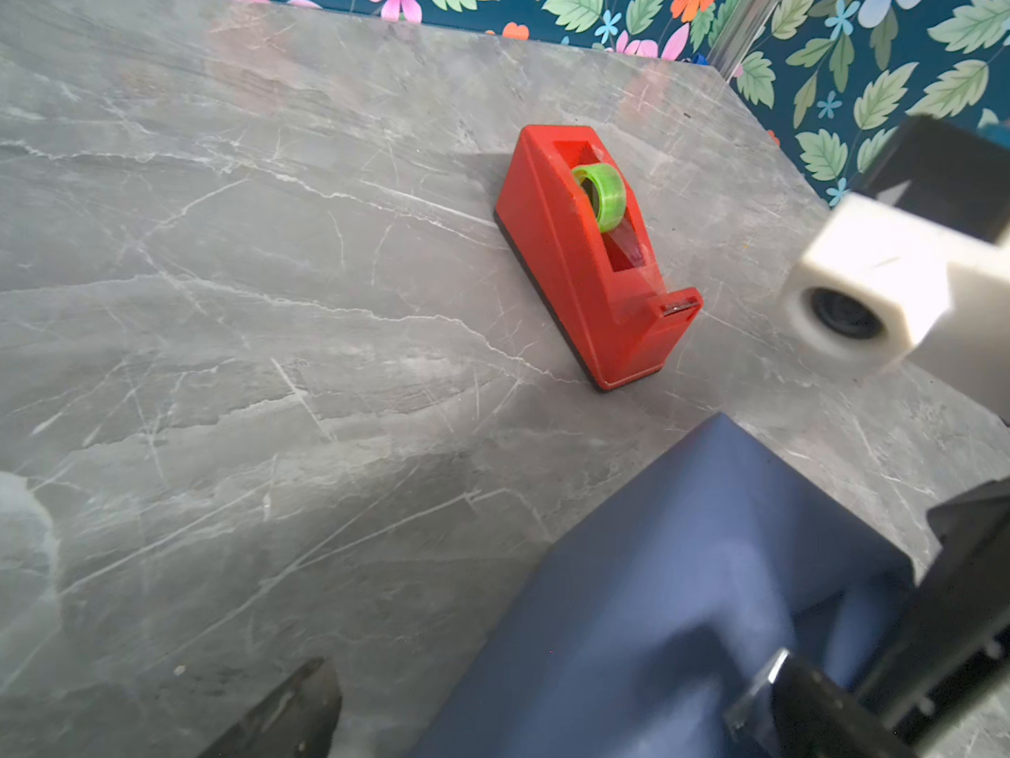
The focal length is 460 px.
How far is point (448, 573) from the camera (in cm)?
21.9
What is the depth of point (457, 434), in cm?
25.2
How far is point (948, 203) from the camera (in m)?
0.100
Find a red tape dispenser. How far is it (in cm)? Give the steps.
Pixel: (595, 258)
Endpoints: (535, 286), (642, 216)
Apparent size = √((642 - 535)² + (286 - 216)²) = 128 px
Actual size ≈ 8.1 cm
Depth = focal length · actual size / apparent size = 460 · 8.1 / 128 = 29.1 cm
